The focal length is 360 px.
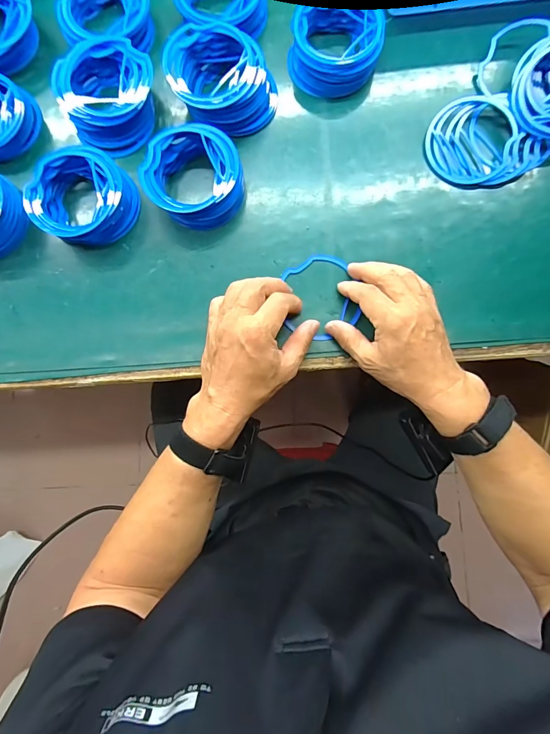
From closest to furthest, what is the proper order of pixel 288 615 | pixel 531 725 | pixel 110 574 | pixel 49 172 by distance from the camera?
pixel 531 725 → pixel 288 615 → pixel 110 574 → pixel 49 172

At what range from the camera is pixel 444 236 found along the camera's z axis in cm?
39.1

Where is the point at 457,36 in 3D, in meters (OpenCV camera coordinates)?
(0.213, -0.387, 0.416)

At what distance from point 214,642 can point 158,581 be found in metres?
0.123

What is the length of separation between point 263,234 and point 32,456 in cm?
119.5

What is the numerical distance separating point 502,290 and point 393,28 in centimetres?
33.3

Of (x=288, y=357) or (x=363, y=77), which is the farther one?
(x=363, y=77)

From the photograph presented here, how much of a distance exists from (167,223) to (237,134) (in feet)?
0.427

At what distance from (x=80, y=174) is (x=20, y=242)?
0.334 feet

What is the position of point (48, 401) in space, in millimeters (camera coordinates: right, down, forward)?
(-752, 114, 1179)

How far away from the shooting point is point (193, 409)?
35.3cm

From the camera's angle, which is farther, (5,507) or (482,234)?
(5,507)

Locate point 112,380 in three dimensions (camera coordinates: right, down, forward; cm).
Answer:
(-17.5, 1.4, 38.1)

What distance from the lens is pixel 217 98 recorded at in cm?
37.7

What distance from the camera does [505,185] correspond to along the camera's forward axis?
1.304ft

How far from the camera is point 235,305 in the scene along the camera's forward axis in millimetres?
338

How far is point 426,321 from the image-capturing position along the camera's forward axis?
32.3 cm

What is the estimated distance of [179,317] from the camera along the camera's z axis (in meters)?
0.388

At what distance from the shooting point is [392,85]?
413 mm

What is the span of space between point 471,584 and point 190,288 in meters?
1.201

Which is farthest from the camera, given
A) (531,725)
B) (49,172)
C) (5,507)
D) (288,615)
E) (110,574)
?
(5,507)

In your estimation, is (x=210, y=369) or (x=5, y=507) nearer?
(x=210, y=369)

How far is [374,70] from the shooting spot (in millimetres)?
418
